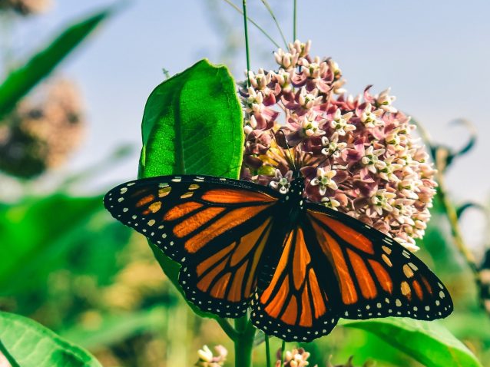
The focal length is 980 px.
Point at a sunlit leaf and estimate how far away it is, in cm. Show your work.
Position in the image: (191, 131)
Edge pixels: (166, 274), (205, 60)
Size in the image = √((205 − 166)² + (274 − 60)²) = 218 px
True size ≈ 5.6 cm
Depth = focal length × true size ÷ size in the image = 980 × 5.6 ÷ 218 = 25.2 cm
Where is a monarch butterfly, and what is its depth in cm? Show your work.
Position in the image: (276, 255)
Edge pixels: (104, 200), (451, 307)
Size in the image = √((451 − 104)² + (307 − 200)²) = 363 px
True size ≈ 10.2 cm
Depth = focal length × true size ÷ size in the image = 980 × 10.2 ÷ 363 = 27.5 cm
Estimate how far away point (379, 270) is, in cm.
27.8
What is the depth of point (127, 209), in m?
0.27
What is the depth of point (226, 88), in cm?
24.6
